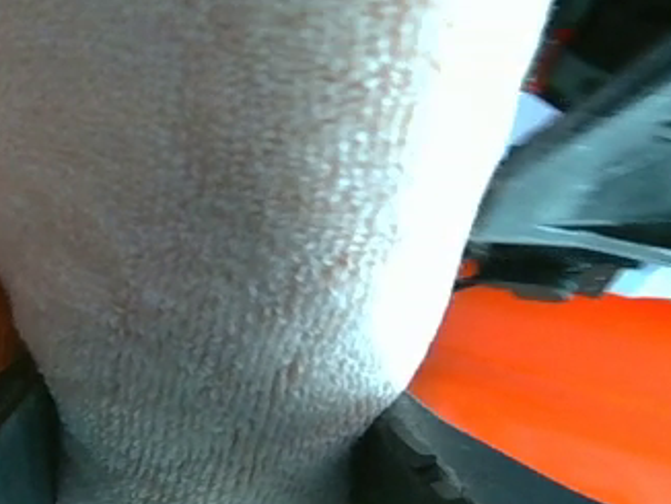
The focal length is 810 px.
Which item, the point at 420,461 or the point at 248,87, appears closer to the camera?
the point at 248,87

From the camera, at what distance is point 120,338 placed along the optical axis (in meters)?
0.097

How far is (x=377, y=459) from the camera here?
0.113 m

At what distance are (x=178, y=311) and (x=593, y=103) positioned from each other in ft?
0.262

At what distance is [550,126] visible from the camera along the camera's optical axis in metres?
0.137

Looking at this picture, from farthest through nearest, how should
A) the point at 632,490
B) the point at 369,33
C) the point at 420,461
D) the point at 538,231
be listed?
the point at 632,490, the point at 538,231, the point at 420,461, the point at 369,33

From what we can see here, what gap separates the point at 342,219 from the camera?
0.285 ft

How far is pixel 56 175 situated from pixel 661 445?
0.744 m

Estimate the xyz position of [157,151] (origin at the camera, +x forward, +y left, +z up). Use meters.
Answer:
(0.080, 0.018, 0.010)

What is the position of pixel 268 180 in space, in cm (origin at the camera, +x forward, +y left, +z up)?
(8.2, 0.7, 0.7)

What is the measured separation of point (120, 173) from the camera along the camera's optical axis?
0.083 metres

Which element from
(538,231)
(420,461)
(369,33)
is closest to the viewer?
(369,33)

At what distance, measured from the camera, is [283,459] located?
11.0 cm

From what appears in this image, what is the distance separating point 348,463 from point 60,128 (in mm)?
66

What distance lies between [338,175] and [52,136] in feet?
0.101

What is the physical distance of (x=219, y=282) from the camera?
9.0 cm

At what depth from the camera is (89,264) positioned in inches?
3.61

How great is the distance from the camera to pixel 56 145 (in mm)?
83

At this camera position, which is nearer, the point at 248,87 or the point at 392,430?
the point at 248,87

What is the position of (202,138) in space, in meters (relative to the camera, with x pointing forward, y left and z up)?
(0.079, 0.013, 0.011)

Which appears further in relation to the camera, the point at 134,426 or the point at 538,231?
the point at 538,231

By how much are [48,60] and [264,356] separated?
0.042 meters
